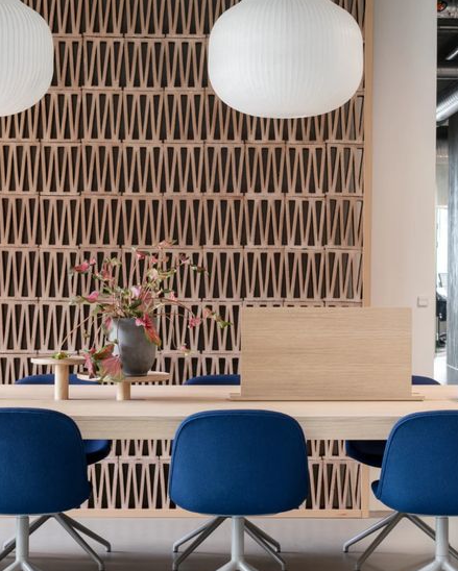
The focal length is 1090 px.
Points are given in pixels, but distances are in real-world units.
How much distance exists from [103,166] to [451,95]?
24.0 feet

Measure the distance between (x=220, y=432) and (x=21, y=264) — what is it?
265cm

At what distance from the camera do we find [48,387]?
5.41m

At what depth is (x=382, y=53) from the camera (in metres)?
6.52

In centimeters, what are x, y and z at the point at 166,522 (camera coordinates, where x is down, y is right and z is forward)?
(133, -35, 625)

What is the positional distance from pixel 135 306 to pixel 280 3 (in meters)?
1.46

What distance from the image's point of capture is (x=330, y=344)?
483 cm

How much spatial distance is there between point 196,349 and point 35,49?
2.39m

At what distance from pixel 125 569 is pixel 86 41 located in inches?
120

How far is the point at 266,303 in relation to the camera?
6.49m

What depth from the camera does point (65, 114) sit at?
6.46 meters

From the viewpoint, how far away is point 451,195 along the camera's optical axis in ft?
51.9

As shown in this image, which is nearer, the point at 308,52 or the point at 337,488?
the point at 308,52

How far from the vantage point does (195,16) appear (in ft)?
21.0

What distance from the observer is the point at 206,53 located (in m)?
6.43

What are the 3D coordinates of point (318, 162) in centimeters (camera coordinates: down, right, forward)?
(-73, 53, 646)

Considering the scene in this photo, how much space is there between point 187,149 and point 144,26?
0.77 meters

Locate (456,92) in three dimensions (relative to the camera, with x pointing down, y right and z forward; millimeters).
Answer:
(-2242, 2638, 12546)

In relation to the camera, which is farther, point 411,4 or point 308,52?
point 411,4

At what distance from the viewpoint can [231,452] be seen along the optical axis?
14.0 ft

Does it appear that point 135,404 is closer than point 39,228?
Yes
